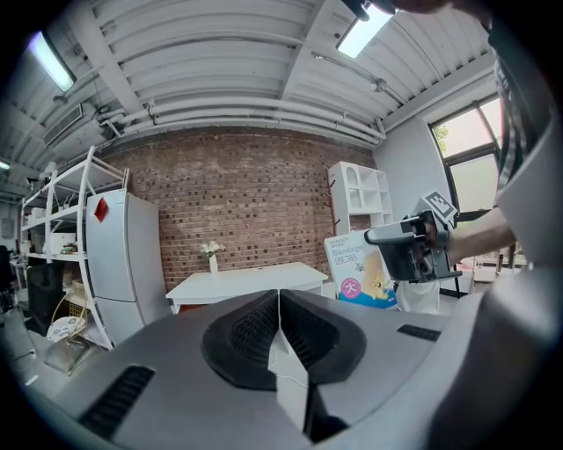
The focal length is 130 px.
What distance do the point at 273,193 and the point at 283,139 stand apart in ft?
2.775

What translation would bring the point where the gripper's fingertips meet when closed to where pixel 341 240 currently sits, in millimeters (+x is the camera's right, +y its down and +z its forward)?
(94, -30, 96)

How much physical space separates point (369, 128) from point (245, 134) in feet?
6.150

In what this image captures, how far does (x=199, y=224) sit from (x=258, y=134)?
1.369 meters

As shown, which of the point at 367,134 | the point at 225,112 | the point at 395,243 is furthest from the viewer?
the point at 367,134

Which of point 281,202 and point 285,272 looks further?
point 281,202

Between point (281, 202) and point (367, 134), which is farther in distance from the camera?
point (367, 134)

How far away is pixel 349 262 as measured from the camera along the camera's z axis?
0.622 ft

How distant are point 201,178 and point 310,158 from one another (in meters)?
1.449

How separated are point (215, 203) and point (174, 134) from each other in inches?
45.82

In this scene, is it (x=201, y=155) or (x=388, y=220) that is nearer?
(x=201, y=155)

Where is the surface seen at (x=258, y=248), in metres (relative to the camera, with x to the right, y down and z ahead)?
(-0.239, 0.254, 1.488)

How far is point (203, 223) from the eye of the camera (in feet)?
4.399

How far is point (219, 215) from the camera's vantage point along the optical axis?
4.572ft

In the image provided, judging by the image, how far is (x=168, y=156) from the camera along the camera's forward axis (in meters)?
1.250

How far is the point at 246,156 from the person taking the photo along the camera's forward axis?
1.516 meters

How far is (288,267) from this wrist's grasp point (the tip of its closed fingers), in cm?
135.4

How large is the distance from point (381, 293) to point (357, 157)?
8.704 ft

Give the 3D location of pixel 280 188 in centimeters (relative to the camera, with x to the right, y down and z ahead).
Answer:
(1.1, -46.1, 160.4)

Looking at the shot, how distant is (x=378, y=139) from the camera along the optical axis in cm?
181.3

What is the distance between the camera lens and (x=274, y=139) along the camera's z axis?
64.53 inches

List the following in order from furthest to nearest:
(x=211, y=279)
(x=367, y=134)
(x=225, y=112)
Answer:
(x=367, y=134) → (x=225, y=112) → (x=211, y=279)

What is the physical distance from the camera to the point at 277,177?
160.5 centimetres

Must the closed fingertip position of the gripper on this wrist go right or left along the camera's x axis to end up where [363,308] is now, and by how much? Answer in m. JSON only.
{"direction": "right", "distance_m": 0.044}

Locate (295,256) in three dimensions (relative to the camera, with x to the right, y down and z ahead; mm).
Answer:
(194, 372, 1601)

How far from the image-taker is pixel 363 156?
2.130m

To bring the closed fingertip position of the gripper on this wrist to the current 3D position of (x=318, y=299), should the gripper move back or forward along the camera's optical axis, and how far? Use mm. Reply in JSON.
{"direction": "back", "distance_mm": 23}
